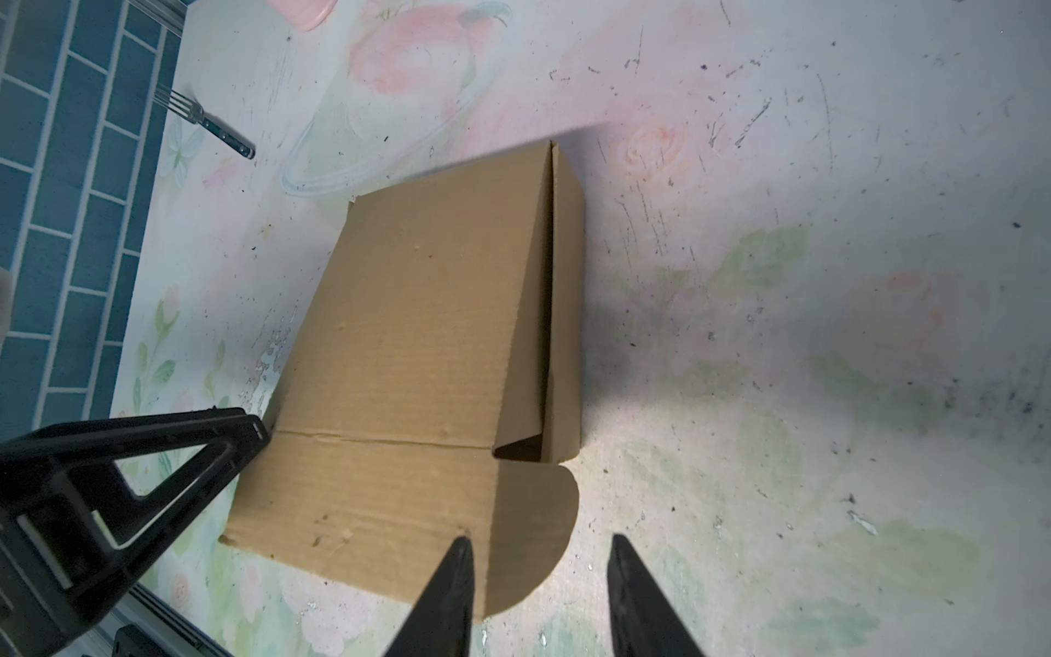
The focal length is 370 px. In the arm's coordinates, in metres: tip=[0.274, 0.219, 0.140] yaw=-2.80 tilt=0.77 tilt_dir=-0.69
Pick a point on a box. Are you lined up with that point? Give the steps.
Box: pixel (428, 391)
Spot straight below the gripper: (632, 477)
Gap right in the picture ~ -0.066 m
Gap up in the picture ~ 0.042 m
Picture right, in the arm's axes = (cos(yaw), sin(yaw)) = (cos(-2.80), sin(-2.80)) = (-0.942, -0.335)
Picture up, in the arm's axes = (-sin(yaw), cos(yaw)) = (0.335, -0.942)
Move = gap right * picture right + gap up * picture up = -0.066 * (-0.942, -0.335) + 0.042 * (0.335, -0.942) = (0.076, -0.017) m
Goal = tip + move = (0.274, 0.219) + (0.076, -0.017) = (0.350, 0.202) m
Distance to move = sqrt(0.076**2 + (-0.017)**2) = 0.078 m
Lined up (within 0.02 m)? 0.078 >= 0.02, so no
